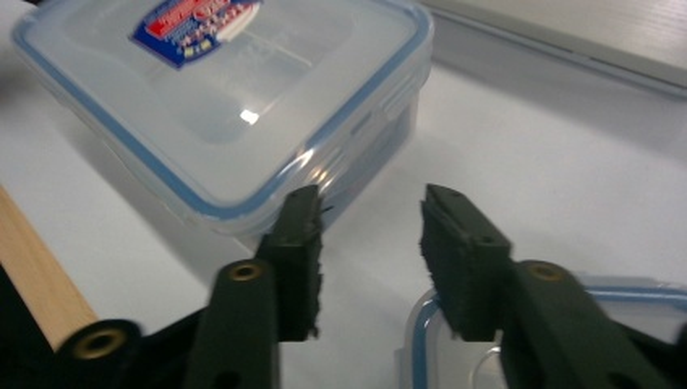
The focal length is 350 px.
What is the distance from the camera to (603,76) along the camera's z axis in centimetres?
19.6

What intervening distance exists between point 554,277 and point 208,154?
112 mm

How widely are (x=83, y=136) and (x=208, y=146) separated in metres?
0.17

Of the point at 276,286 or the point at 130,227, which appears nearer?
the point at 276,286

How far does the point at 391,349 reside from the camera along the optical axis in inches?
5.84

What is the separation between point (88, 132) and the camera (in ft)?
0.78

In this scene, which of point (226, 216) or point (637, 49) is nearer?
point (226, 216)

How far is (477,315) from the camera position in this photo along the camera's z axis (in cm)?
7.7

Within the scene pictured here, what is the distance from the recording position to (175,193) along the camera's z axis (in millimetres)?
121

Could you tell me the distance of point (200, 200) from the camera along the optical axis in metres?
0.12

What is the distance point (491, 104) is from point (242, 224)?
15.6 cm

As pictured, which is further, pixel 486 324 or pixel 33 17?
pixel 33 17

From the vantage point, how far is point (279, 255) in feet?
0.24

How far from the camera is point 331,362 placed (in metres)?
0.15

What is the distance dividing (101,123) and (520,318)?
158mm

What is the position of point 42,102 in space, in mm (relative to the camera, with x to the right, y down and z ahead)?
(-221, -67, 257)

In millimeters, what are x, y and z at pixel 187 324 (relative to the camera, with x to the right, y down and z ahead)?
(-29, 24, 65)

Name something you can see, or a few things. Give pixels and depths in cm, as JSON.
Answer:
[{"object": "box", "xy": [219, 106], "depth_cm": 13.7}]
